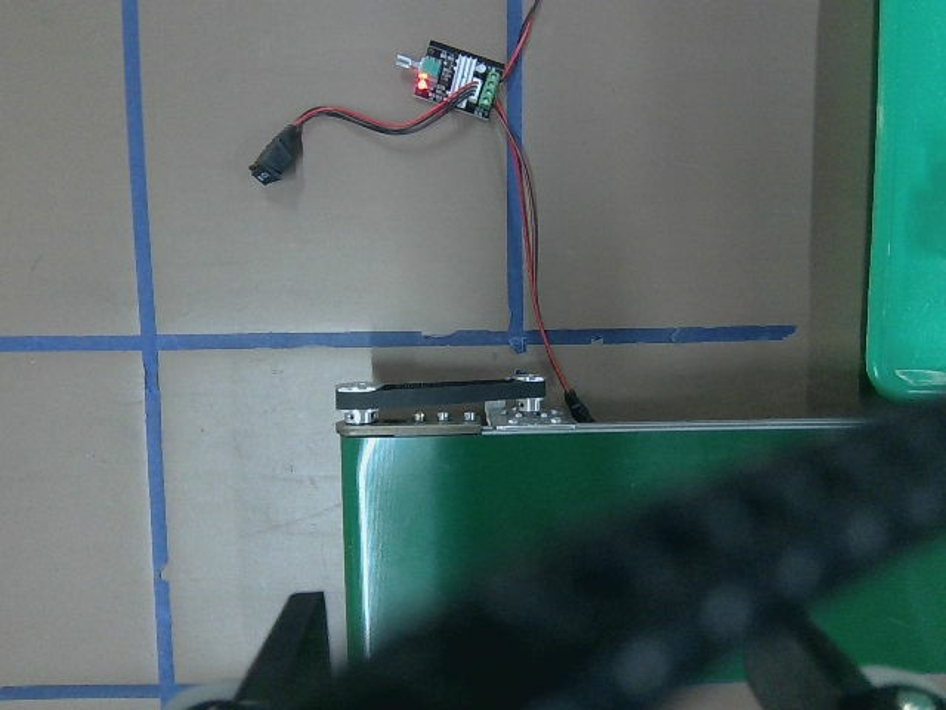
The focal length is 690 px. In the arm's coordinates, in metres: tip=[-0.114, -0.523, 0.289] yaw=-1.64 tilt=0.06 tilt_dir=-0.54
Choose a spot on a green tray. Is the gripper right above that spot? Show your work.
Green tray: at (908, 247)
Spot straight below the gripper: (490, 437)
Offset right in the image ≈ 0.281 m
Offset up in the image ≈ 0.108 m
Image right, in the arm's axes = (cos(yaw), sin(yaw)) = (cos(-1.64), sin(-1.64)) = (-0.069, -0.998)
Image up, in the arm's axes = (-sin(yaw), cos(yaw)) = (0.998, -0.069)
Move = offset right * image right + offset up * image up = 0.281 * (-0.069, -0.998) + 0.108 * (0.998, -0.069) = (0.088, -0.288) m
New position = tip + move = (-0.114, -0.523) + (0.088, -0.288) = (-0.026, -0.811) m
Length of the move = sqrt(0.088^2 + (-0.288)^2) = 0.301 m
Lined up (within 0.02 m)? 0.301 >= 0.02, so no
